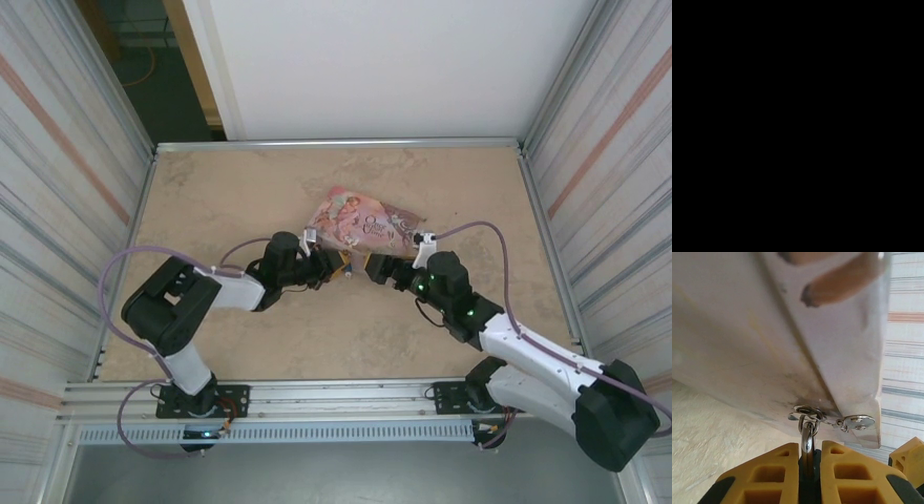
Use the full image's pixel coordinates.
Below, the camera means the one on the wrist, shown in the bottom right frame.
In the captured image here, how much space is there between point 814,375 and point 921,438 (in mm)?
669

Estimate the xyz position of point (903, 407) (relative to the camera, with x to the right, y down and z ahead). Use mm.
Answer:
(324, 89, 611)

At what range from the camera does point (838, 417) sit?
89 mm

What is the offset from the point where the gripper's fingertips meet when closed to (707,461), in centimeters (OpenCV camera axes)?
(-6.7, 2.4, 5.0)

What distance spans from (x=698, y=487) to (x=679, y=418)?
54 millimetres

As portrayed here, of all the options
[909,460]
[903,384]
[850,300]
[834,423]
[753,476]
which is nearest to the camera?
[850,300]

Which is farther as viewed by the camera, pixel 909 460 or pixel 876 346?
pixel 909 460

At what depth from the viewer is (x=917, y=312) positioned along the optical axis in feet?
1.930

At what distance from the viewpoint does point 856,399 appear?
71 mm

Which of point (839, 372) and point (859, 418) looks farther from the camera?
point (859, 418)

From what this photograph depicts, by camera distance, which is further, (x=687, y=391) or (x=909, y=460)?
(x=909, y=460)

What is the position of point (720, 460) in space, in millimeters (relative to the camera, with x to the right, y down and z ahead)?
(-58, 61, 154)

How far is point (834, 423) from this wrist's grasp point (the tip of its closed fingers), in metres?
0.018

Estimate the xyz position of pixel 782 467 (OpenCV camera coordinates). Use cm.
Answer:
(-0.5, 3.0, 6.9)

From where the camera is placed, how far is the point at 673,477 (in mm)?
122

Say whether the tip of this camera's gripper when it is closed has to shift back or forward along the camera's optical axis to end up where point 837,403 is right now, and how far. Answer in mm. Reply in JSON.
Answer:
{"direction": "back", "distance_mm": 18}

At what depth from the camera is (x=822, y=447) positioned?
0.083 metres

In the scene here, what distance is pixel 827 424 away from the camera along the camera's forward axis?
102mm

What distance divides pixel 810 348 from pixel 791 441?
0.747ft

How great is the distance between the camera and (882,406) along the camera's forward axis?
24.99 inches

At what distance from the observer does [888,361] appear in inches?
24.59

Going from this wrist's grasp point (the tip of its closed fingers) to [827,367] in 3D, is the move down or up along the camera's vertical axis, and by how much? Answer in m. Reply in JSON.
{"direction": "up", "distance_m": 0.037}

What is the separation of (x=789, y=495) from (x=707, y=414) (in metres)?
0.101

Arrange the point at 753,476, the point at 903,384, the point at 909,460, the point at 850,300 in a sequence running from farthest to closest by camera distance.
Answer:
the point at 903,384 → the point at 909,460 → the point at 753,476 → the point at 850,300

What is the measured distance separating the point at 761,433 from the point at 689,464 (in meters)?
0.077

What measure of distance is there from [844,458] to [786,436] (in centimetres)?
18.4

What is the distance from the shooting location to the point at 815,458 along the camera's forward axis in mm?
78
